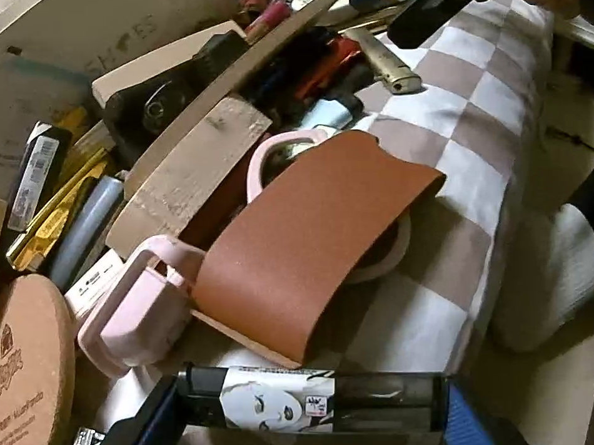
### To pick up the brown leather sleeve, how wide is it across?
approximately 4.6 centimetres

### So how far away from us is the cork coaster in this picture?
approximately 12.4 centimetres

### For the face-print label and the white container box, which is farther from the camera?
the white container box

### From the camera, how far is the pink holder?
approximately 11.4 centimetres

